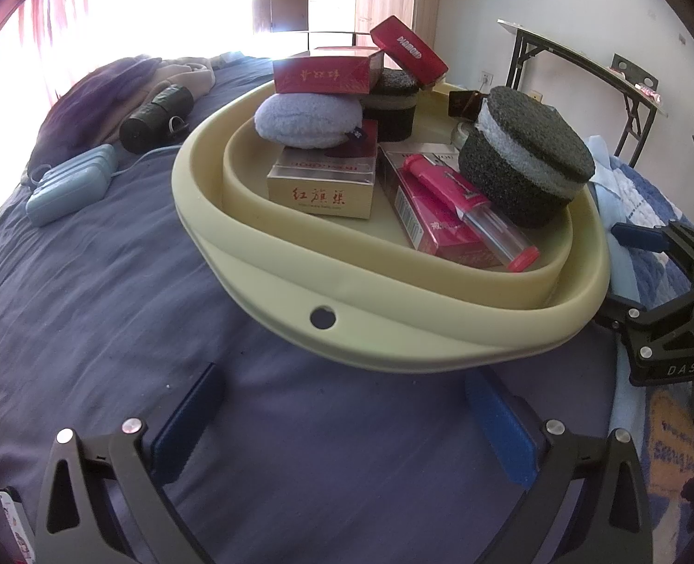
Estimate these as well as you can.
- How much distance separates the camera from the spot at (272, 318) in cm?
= 6.8
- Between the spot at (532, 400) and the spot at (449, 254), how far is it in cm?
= 7.6
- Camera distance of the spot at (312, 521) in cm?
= 7.3
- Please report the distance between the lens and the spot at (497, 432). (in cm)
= 7.1
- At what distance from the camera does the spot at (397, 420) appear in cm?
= 9.7
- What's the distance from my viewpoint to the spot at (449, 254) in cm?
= 10.1
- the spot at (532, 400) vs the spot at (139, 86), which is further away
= spot at (139, 86)
